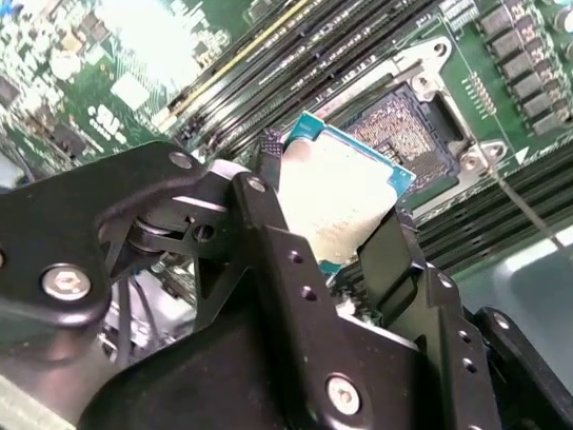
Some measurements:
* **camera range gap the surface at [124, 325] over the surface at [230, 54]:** 30 mm.
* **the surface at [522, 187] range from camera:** 200 mm.
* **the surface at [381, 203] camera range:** 144 mm.
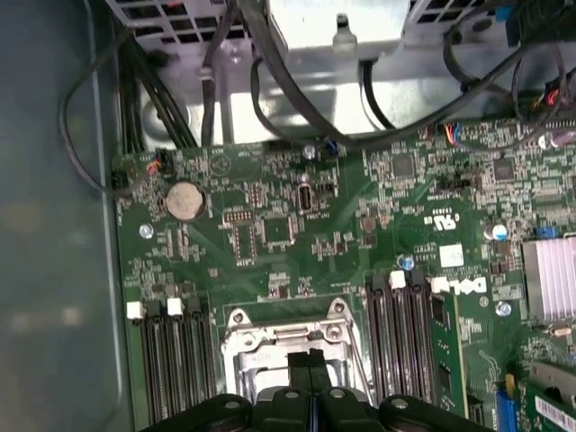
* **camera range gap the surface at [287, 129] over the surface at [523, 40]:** 60 mm.
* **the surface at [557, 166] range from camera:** 203 mm.
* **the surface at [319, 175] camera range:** 200 mm.
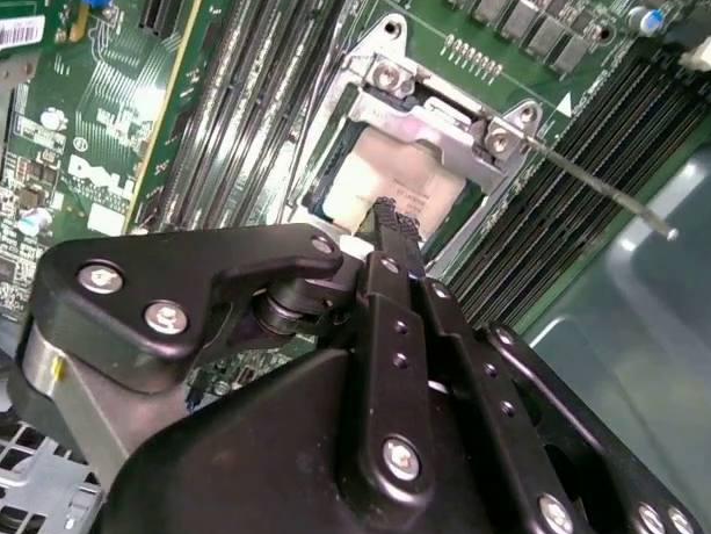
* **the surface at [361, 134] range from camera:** 159 mm.
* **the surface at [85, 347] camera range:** 66 mm.
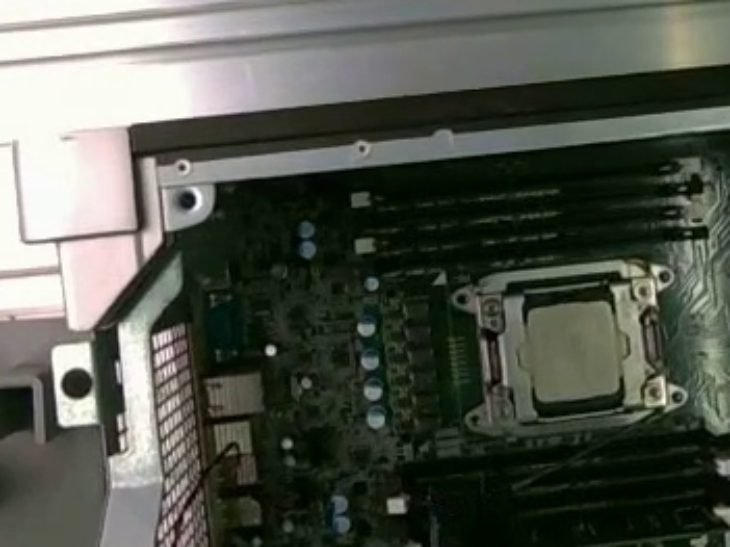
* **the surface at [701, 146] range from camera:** 369 mm.
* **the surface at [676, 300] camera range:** 374 mm.
